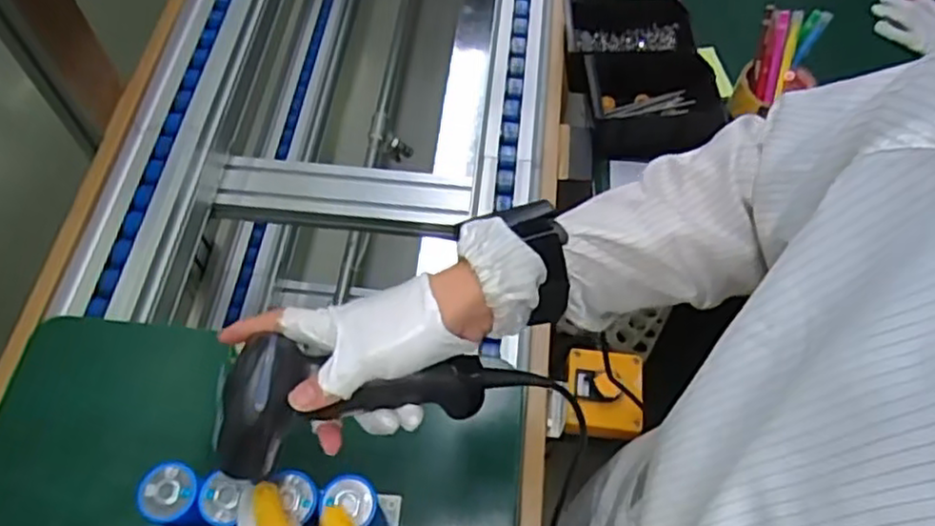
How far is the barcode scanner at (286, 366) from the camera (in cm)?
43.4
